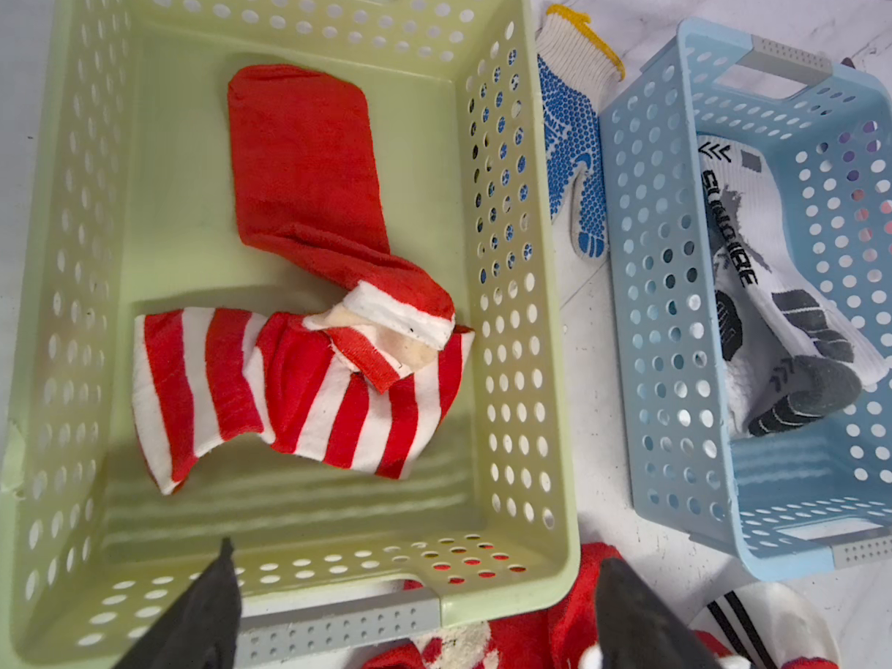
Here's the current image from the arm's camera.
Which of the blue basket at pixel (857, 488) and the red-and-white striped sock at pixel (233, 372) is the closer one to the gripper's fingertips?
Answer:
red-and-white striped sock
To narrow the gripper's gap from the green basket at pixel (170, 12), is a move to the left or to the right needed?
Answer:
left
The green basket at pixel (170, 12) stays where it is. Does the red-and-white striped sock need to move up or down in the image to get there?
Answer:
up
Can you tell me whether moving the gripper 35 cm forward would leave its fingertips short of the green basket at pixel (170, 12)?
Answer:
No.
